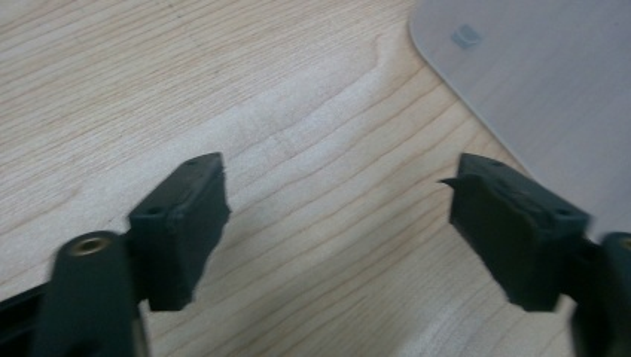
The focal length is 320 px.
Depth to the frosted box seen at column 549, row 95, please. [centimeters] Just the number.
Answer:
14.5
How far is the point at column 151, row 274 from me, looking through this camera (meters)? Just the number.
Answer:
0.067
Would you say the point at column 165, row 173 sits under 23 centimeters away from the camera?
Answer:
yes
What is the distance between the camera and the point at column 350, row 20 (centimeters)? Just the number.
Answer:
14.8
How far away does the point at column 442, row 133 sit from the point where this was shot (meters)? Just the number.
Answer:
0.132
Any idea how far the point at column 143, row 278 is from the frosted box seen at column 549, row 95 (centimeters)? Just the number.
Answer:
17.2
